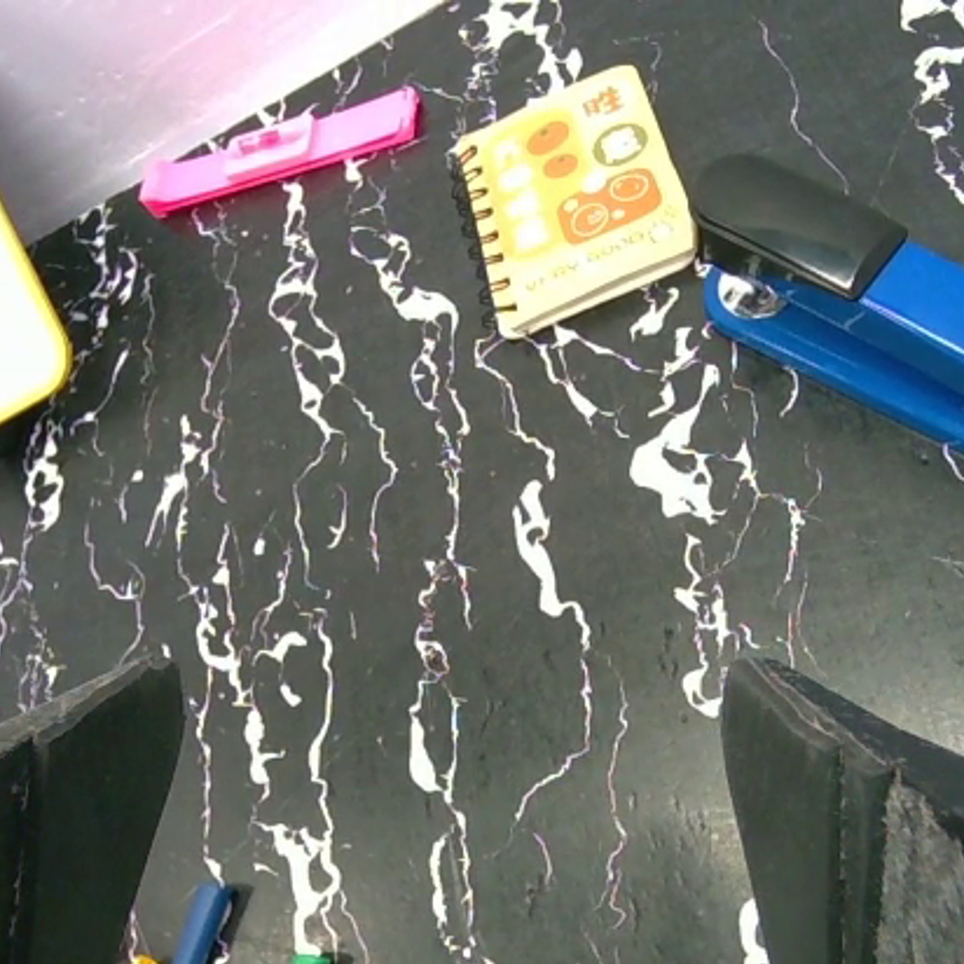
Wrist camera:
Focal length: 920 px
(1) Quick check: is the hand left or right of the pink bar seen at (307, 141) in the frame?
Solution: right
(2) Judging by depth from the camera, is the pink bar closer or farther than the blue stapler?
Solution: farther
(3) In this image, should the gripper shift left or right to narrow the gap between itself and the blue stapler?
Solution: right
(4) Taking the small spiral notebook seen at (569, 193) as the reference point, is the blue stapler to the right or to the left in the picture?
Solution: right
